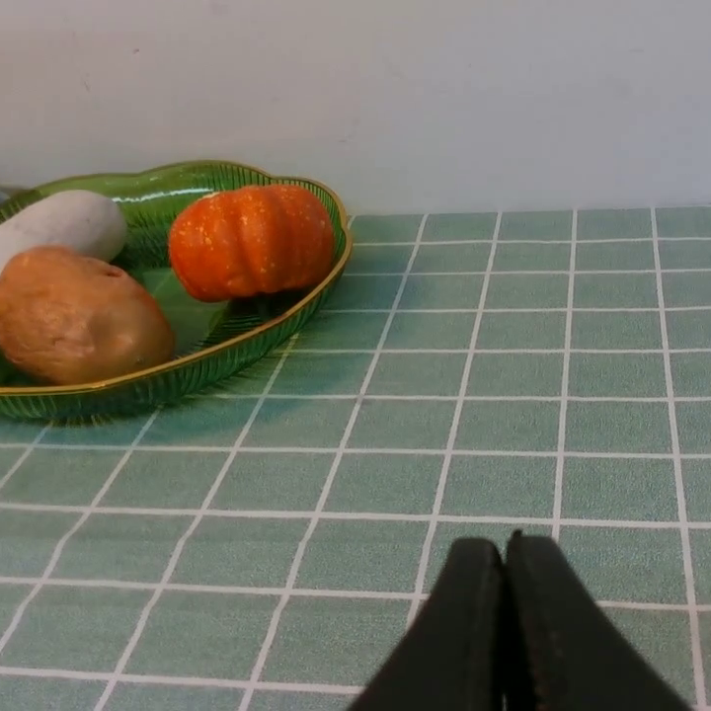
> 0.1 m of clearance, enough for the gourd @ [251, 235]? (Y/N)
Y
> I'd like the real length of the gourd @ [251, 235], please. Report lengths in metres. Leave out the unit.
0.085
